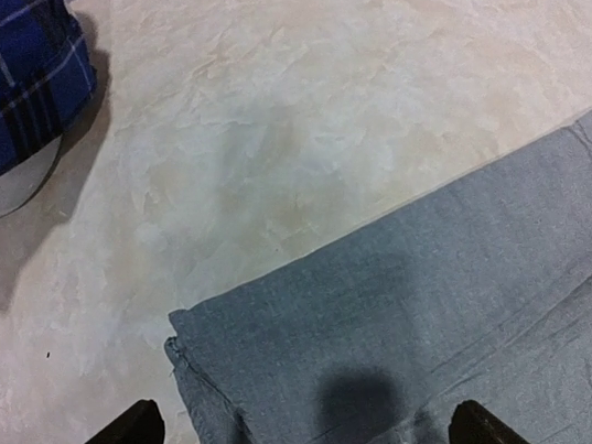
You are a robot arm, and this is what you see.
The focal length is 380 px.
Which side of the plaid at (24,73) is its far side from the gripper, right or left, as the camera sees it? left
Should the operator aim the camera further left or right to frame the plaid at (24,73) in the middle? left
